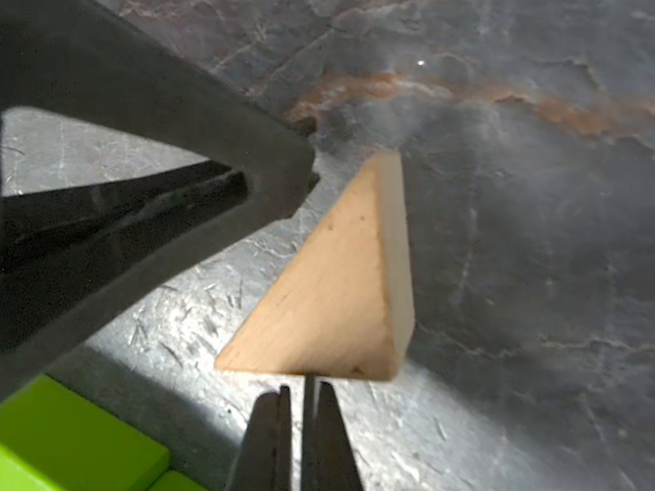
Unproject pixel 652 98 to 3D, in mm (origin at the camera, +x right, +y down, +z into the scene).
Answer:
(67, -29, 102)

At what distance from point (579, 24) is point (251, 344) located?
10.1cm

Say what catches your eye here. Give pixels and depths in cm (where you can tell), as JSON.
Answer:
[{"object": "green cuboids", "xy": [46, 467], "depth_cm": 13.3}, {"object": "tan triangular prism", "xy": [341, 288]}]

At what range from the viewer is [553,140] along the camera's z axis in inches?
4.27

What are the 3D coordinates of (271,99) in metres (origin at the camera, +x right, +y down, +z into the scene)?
(-0.016, -0.038, 0.127)

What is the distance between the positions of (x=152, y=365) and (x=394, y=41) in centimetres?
11.5

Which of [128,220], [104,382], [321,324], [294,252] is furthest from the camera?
[104,382]

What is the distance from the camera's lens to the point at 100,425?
15.3 cm

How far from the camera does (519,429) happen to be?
0.398 feet

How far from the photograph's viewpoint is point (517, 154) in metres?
0.111

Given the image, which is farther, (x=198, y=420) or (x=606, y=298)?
(x=198, y=420)

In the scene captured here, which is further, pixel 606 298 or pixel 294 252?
pixel 294 252

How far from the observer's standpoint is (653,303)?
109 mm

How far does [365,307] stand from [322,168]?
3.8 cm

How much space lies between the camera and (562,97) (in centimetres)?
10.6

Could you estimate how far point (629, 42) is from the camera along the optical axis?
10.1cm

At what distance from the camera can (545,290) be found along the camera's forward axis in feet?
0.375
